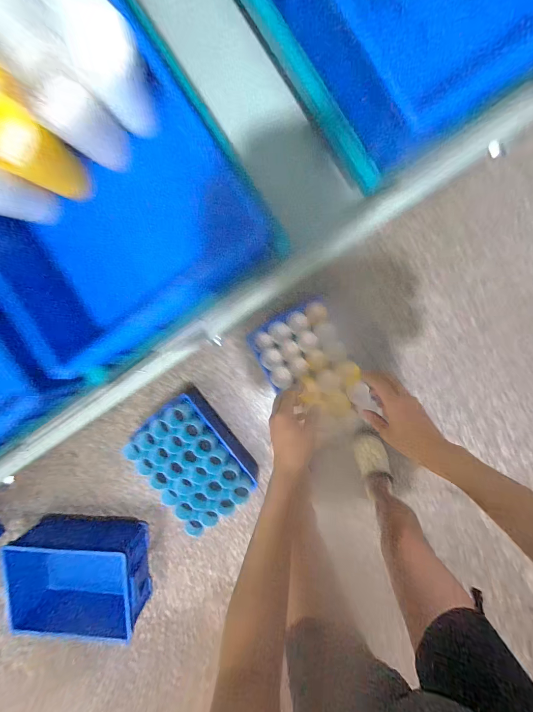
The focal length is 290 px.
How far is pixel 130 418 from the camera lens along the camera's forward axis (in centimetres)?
104.9

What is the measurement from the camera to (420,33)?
674 millimetres

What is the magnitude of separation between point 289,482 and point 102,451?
0.97m

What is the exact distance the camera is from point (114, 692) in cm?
127.9

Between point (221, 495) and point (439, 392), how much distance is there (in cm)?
76.9

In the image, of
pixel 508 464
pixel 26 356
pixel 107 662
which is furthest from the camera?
pixel 107 662

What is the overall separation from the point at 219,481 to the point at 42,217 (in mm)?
795

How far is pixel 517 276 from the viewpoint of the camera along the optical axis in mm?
868

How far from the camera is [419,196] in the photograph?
86.3 centimetres

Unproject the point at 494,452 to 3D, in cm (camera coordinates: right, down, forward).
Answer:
(73.8, 31.2, 94.0)

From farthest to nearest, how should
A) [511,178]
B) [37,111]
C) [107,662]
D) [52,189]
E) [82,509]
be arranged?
1. [107,662]
2. [82,509]
3. [511,178]
4. [52,189]
5. [37,111]

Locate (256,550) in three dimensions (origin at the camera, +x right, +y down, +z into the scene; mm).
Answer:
(-13, 238, 357)

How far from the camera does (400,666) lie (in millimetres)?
477

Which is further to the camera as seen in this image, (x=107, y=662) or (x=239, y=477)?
(x=107, y=662)

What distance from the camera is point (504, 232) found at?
862mm

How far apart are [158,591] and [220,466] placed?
722 millimetres

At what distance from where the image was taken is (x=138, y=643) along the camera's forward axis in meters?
1.21

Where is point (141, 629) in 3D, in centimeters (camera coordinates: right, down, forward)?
(-51.7, 112.7, 119.8)

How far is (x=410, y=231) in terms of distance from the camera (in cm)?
89.0

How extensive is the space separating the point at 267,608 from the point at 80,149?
57.5cm

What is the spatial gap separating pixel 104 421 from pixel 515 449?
136.7cm

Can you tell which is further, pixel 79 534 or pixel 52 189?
pixel 79 534

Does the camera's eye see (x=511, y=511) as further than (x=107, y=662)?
No
